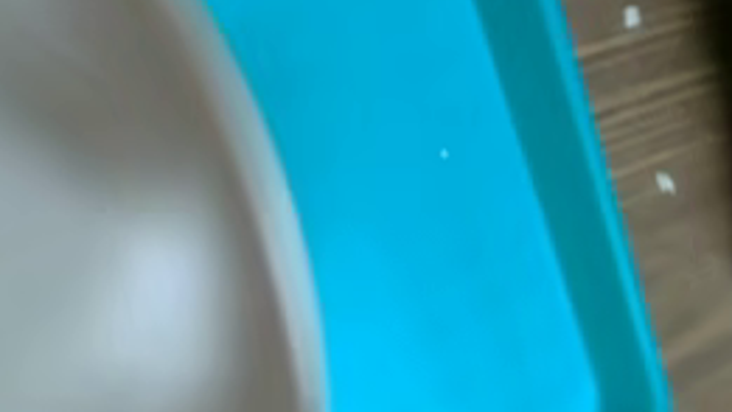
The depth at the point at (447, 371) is 257 mm.
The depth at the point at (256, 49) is 211 mm.
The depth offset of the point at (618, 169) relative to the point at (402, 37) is 36 mm.
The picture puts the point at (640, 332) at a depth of 261 mm.
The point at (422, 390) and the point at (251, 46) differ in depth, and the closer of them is the point at (251, 46).
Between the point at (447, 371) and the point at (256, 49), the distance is 106 mm.
